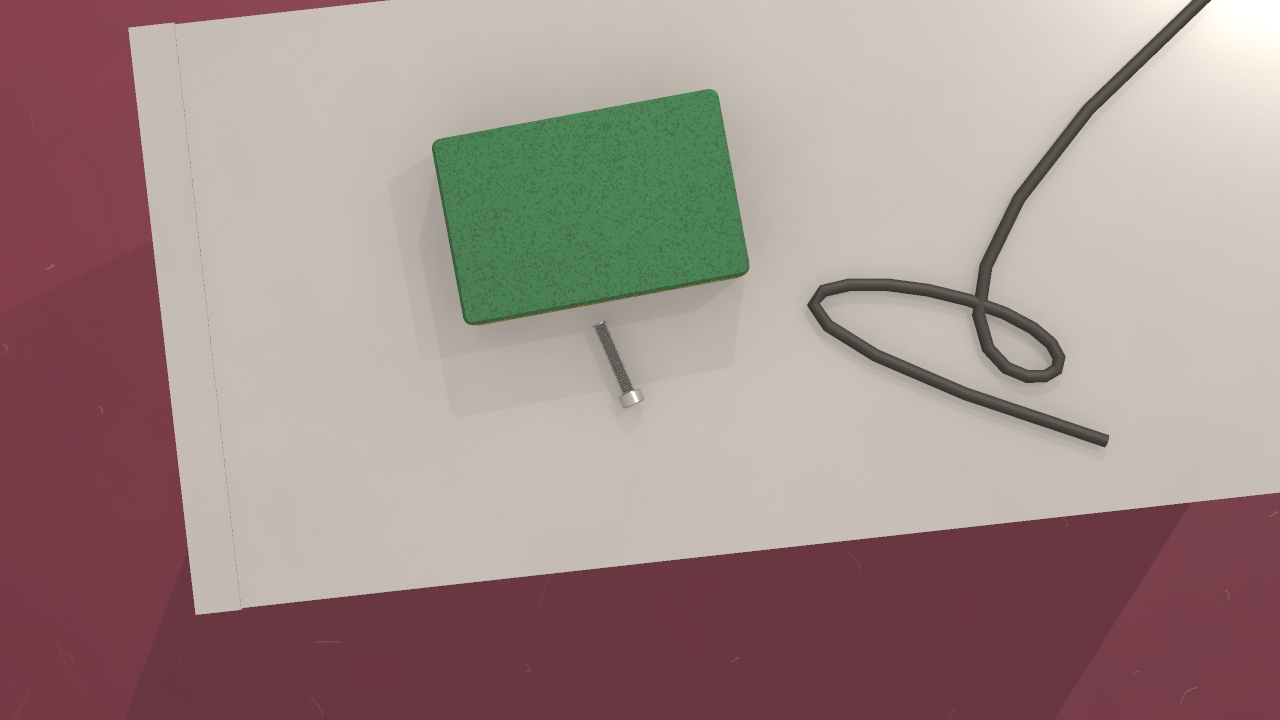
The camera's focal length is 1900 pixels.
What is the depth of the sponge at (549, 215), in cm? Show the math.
True span ≈ 9.2 cm
Edges: (448, 234), (733, 181)
Span in the image = √((733 - 448)² + (234 - 181)²) = 290 px
Distance from the camera = focal length × true span / span in the image = 1900 × 9.2 / 290 = 60.3 cm
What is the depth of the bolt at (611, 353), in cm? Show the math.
True span ≈ 2.9 cm
Edges: (599, 323), (633, 404)
Span in the image = √((633 - 599)² + (404 - 323)²) = 88 px
Distance from the camera = focal length × true span / span in the image = 1900 × 2.9 / 88 = 62.6 cm
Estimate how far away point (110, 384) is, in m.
1.044
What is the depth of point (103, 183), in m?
1.042
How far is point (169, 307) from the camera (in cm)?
62.3
